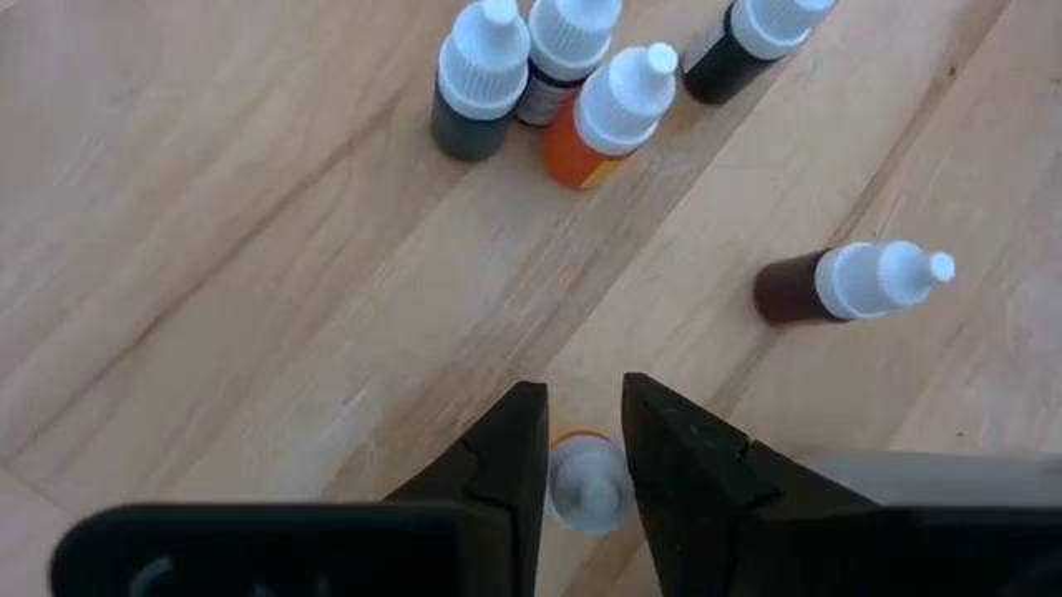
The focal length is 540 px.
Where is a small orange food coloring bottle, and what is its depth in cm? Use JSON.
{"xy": [584, 486], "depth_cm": 9.5}
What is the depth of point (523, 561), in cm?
6.9
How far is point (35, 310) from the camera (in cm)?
10.9
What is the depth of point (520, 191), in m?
0.137
